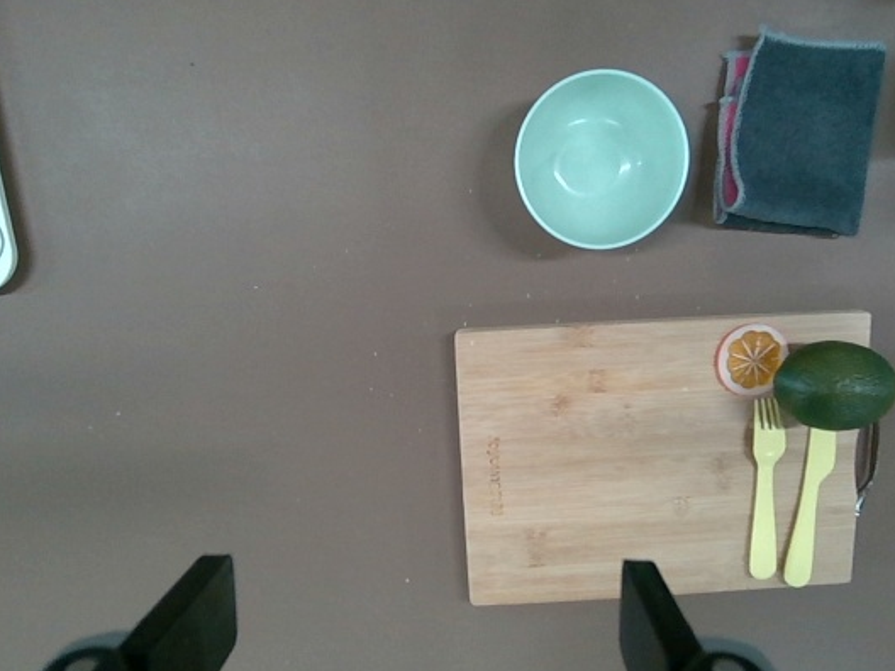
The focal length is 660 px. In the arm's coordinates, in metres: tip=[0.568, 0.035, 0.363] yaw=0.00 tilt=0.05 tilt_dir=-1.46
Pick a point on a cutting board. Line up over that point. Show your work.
Cutting board: pixel (605, 443)
Going straight down, the gripper lands at: (456, 336)
Error right in the picture ≈ 0.119 m
Error up in the picture ≈ -0.089 m
Picture right, in the arm's axes = (cos(yaw), sin(yaw)) = (cos(0.00), sin(0.00)) = (1.000, 0.000)
Picture up, in the arm's axes = (-sin(yaw), cos(yaw)) = (0.000, 1.000)
Move = error right × picture right + error up × picture up = 0.119 × (1.000, 0.000) + (-0.089) × (0.000, 1.000) = (0.119, -0.089) m
Goal = tip + move = (0.568, 0.035) + (0.119, -0.089) = (0.687, -0.054) m
Distance to move = √(0.119² + (-0.089)²) = 0.149 m
Already lined up (within 0.02 m)? 0.149 ≥ 0.02, so no
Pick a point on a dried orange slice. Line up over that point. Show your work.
Dried orange slice: pixel (753, 349)
Going straight down, the gripper lands at: (456, 336)
Error right in the picture ≈ 0.232 m
Error up in the picture ≈ -0.013 m
Picture right, in the arm's axes = (cos(yaw), sin(yaw)) = (cos(0.00), sin(0.00)) = (1.000, 0.000)
Picture up, in the arm's axes = (-sin(yaw), cos(yaw)) = (0.000, 1.000)
Move = error right × picture right + error up × picture up = 0.232 × (1.000, 0.000) + (-0.013) × (0.000, 1.000) = (0.232, -0.013) m
Goal = tip + move = (0.568, 0.035) + (0.232, -0.013) = (0.800, 0.022) m
Distance to move = √(0.232² + (-0.013)²) = 0.232 m
Already lined up (within 0.02 m)? 0.232 ≥ 0.02, so no
